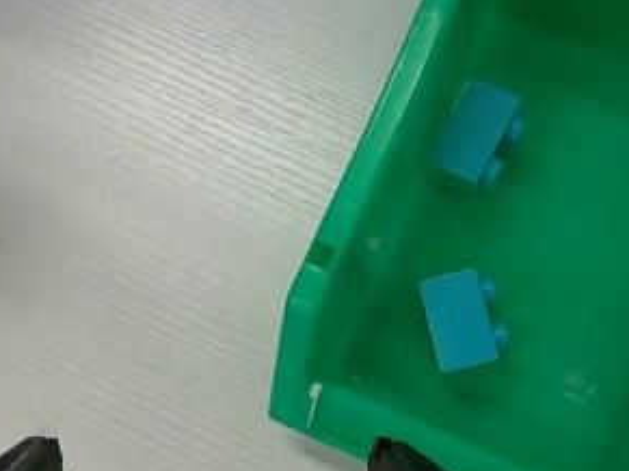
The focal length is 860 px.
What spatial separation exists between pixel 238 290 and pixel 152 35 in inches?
4.52

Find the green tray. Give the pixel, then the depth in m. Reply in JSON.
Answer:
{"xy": [331, 389], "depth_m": 0.275}

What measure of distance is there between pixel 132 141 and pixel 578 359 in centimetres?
19.1

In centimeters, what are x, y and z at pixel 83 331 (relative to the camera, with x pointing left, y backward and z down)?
(9.4, -33.6, 3.9)

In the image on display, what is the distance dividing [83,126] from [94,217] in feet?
0.130

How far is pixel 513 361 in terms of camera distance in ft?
1.017

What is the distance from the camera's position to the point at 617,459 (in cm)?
27.9

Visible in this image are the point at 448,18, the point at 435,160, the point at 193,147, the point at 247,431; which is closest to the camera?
the point at 448,18

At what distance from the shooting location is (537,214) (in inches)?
12.60

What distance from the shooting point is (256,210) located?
33.8 centimetres

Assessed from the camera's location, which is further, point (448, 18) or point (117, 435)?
point (117, 435)

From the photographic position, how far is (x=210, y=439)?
0.320 m

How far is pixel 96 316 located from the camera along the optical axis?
0.337 m

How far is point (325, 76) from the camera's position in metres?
0.346

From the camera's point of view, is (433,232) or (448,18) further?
(433,232)

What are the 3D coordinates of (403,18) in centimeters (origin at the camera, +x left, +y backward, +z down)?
(-3.3, -34.8, -8.3)

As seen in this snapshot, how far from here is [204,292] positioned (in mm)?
333

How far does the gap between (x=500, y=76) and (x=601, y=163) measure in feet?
0.158
